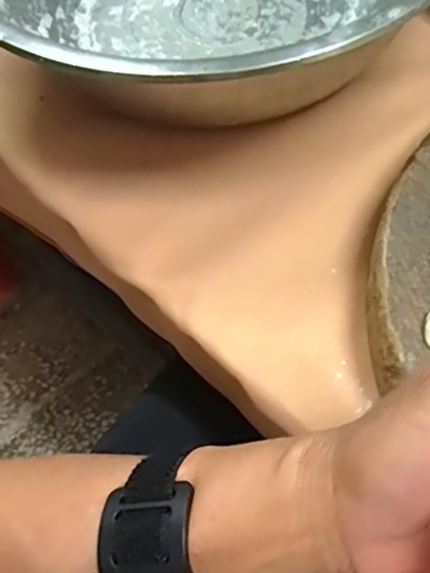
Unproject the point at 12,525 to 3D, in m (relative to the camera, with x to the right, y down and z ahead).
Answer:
(-0.077, 0.093, 0.230)

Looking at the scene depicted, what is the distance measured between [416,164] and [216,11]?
226 millimetres

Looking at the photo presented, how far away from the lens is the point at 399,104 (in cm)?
38.1

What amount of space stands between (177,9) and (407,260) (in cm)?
29.1

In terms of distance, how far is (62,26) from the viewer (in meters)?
0.444

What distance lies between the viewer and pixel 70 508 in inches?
8.96

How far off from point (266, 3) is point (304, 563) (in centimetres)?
40.4

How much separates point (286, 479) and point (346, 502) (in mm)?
24

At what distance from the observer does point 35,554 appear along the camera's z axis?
22.3 centimetres

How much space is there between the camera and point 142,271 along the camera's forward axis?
35.2 centimetres

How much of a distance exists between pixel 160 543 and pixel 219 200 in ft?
0.709

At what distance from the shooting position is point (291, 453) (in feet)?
0.671

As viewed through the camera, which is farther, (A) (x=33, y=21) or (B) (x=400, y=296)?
(A) (x=33, y=21)

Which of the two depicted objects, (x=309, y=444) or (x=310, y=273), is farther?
(x=310, y=273)

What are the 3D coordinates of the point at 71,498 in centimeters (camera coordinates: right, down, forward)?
(-5.5, 8.4, 23.1)

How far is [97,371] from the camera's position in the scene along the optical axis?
1075mm

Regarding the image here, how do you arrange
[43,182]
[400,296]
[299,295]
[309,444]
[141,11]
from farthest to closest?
[141,11], [43,182], [299,295], [400,296], [309,444]

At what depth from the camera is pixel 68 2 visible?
458mm

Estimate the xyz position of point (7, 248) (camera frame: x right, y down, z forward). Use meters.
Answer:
(-0.403, -0.074, 1.177)

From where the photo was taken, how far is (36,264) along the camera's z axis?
3.712 feet

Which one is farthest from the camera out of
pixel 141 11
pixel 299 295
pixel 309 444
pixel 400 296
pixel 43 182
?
pixel 141 11

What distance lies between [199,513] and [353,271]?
17.9 centimetres
